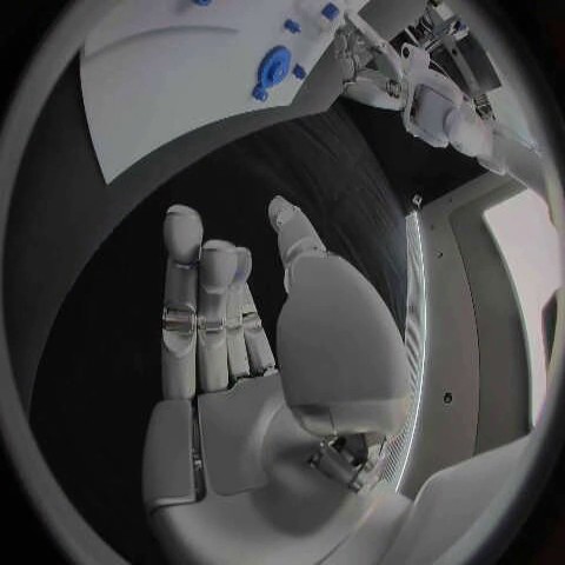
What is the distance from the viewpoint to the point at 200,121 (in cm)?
15.6

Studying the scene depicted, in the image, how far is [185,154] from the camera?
189 mm

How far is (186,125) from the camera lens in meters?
0.141

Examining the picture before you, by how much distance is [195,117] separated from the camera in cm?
14.3

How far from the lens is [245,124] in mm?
256

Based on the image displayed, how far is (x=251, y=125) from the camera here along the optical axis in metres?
0.275

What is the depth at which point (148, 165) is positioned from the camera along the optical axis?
0.140m

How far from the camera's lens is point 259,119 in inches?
10.96
